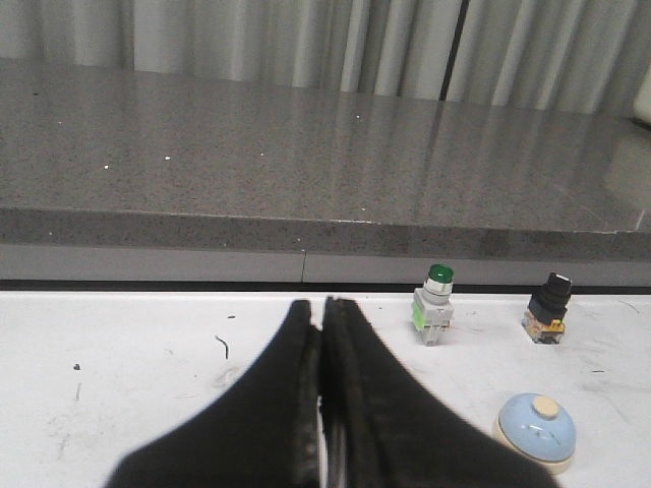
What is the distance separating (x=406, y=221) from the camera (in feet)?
1.820

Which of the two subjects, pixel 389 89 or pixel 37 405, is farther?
pixel 389 89

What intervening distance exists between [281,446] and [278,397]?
1.4cm

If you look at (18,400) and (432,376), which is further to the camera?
(432,376)

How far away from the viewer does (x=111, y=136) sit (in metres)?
0.670

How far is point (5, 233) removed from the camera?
0.482 m

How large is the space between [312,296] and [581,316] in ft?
1.056

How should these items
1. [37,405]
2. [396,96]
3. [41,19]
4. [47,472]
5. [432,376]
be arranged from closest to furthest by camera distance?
[47,472]
[37,405]
[432,376]
[41,19]
[396,96]

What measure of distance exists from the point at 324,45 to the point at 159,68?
0.353 metres

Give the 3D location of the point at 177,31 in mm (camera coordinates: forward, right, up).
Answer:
(1021, -303, 387)

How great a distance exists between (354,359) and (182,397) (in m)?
0.370

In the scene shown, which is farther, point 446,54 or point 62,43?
point 446,54

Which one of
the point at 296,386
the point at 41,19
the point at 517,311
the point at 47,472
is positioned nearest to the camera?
the point at 296,386

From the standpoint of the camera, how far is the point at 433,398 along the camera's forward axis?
0.077 metres

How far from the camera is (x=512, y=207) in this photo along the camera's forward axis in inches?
24.64

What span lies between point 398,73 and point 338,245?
0.702m

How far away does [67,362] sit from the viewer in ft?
1.418

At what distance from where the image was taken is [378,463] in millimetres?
63

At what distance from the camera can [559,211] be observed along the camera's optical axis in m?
0.635

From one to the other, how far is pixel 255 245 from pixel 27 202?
0.722 ft

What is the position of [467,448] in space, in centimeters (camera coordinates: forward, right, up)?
(6.3, 1.8, -2.9)

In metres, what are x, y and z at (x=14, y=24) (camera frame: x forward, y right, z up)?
(0.963, -0.598, 0.377)

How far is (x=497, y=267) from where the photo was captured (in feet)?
1.975
